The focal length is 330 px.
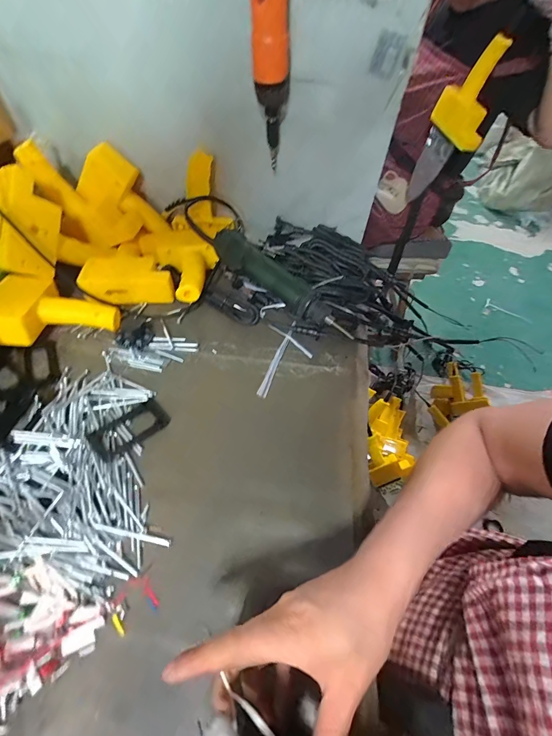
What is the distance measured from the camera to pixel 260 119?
1.375ft

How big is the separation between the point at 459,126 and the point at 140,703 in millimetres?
1021

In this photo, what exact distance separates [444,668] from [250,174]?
24.33 inches

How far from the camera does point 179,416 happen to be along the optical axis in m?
0.378

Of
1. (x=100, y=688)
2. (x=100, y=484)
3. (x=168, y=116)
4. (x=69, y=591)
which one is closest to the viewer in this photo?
(x=100, y=688)

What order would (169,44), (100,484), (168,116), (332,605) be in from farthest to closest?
(168,116), (169,44), (100,484), (332,605)

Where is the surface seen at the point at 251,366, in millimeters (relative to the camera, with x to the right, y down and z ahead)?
(-31, -2, 424)

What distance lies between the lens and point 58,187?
47.4cm

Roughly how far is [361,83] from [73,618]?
1.993 ft

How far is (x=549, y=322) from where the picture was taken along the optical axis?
154.9 centimetres

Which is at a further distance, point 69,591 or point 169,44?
point 169,44

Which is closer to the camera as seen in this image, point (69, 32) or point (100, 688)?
point (100, 688)

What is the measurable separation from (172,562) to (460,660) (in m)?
0.251

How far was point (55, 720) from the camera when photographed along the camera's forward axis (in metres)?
0.231

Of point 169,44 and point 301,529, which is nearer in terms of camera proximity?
point 301,529

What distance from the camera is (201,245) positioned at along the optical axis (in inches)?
20.55

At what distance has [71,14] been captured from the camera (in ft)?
1.292

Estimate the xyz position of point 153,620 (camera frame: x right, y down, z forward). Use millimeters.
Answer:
(-100, 205, 266)

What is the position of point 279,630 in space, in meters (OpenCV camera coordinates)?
(0.002, 0.159, 0.200)

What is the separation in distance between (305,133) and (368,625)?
532 mm

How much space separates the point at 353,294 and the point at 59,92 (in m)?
0.506

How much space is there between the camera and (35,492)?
1.027ft

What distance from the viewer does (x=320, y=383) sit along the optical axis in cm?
41.6
